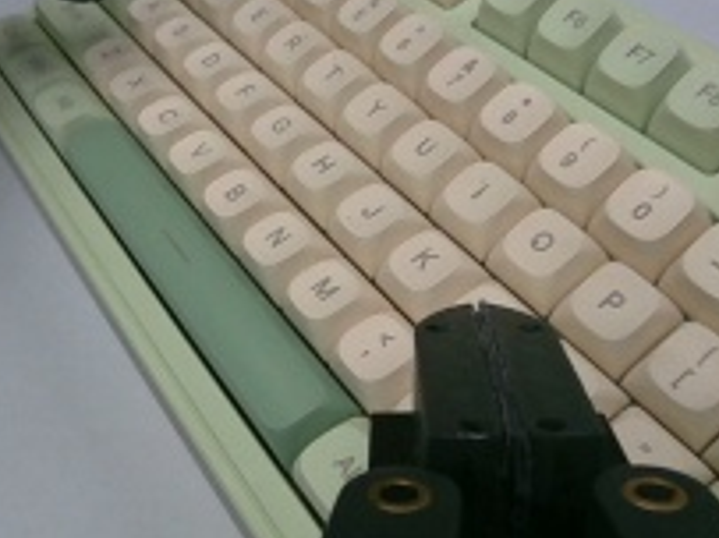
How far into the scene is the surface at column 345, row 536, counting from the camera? 64 millimetres
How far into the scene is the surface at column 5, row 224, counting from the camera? 237 millimetres
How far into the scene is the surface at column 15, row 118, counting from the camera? 229 millimetres
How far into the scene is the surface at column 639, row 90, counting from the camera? 157 millimetres
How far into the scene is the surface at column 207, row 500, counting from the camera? 165 millimetres
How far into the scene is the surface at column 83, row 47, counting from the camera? 232 millimetres
